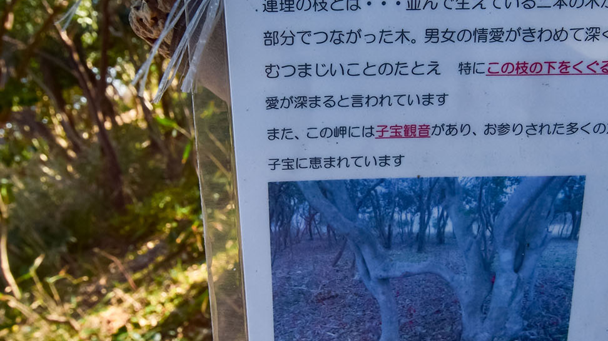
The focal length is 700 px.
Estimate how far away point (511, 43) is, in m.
0.304
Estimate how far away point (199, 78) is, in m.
0.315
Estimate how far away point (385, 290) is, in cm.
33.8
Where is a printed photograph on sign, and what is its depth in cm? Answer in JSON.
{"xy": [421, 277], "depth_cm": 33.7}
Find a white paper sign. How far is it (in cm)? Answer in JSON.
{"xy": [470, 79], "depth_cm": 30.7}
